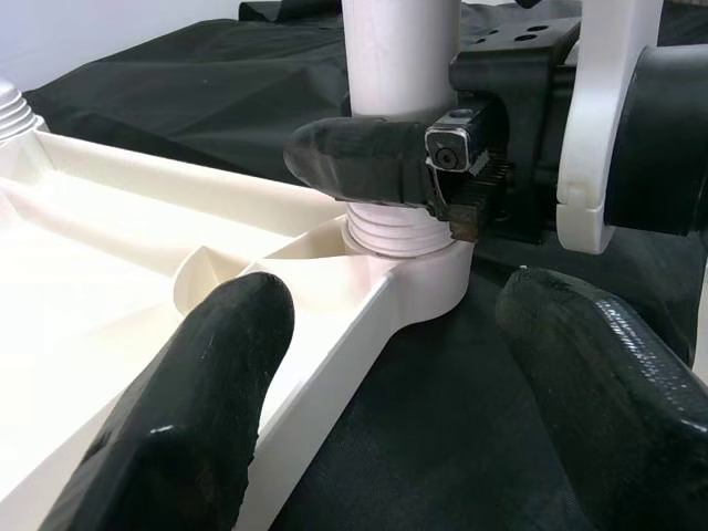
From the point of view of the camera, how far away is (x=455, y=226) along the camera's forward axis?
0.392ft

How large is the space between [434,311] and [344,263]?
0.134ft

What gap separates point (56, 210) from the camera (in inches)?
9.19

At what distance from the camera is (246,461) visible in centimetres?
7.1

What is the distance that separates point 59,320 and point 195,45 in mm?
412

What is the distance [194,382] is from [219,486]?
0.050 ft

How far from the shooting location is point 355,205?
156mm

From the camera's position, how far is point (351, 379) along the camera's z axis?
149 mm

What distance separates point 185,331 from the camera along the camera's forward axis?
7.1 centimetres

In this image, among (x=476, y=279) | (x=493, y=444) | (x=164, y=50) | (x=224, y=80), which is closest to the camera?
(x=493, y=444)

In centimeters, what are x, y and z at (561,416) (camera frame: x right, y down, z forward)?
(3.3, 2.5, 7.4)

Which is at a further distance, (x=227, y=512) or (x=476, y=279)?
(x=476, y=279)

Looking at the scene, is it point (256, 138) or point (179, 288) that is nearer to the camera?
point (179, 288)

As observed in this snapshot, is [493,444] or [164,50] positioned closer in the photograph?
[493,444]

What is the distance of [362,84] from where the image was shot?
0.133 m

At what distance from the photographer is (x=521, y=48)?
0.103 m

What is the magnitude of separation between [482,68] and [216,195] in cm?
14.5

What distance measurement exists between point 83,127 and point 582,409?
1.262 ft

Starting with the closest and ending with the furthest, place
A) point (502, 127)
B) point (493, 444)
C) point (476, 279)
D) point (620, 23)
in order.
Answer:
point (620, 23) < point (502, 127) < point (493, 444) < point (476, 279)

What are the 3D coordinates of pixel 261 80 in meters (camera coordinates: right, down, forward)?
(-0.082, -0.155, 0.375)

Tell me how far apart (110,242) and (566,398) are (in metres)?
0.213

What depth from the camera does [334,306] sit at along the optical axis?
162 millimetres

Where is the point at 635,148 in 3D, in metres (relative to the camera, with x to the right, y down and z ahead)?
(0.058, -0.024, 0.093)
